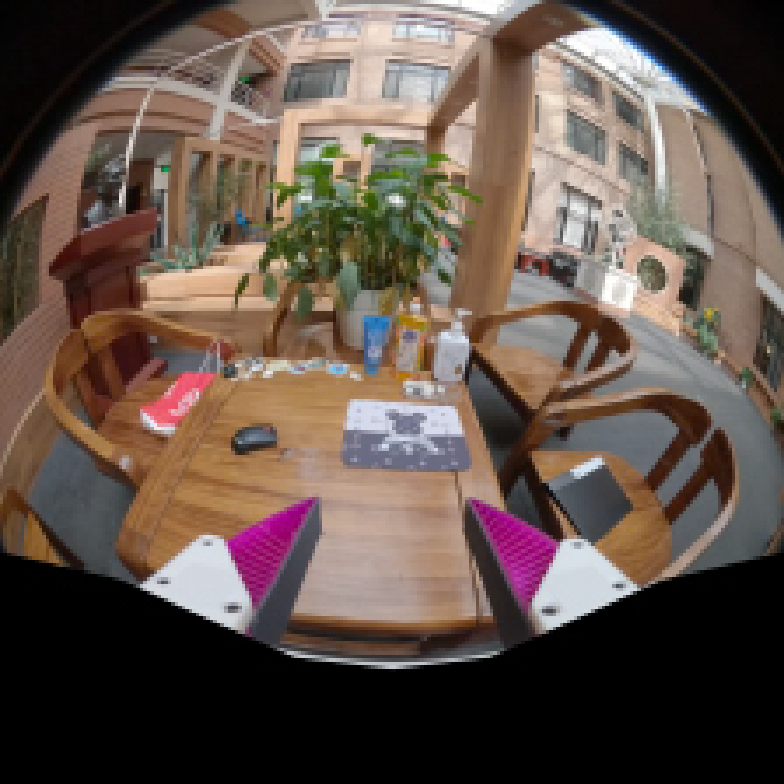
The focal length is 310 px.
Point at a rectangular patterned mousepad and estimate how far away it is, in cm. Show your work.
Position in the image: (407, 435)
Endpoints: (345, 432), (464, 439)
Size in the image = √((464 - 345)² + (439 - 432)²) = 119 px
Physical size ≈ 25.1 cm
Distance = focal length × physical size / size in the image = 310 × 25.1 / 119 = 65.4 cm
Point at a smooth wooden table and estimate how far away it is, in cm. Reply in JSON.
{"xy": [334, 526], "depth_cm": 43.9}
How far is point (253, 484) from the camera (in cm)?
48.1
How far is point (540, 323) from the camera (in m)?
3.299
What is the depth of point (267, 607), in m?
0.071
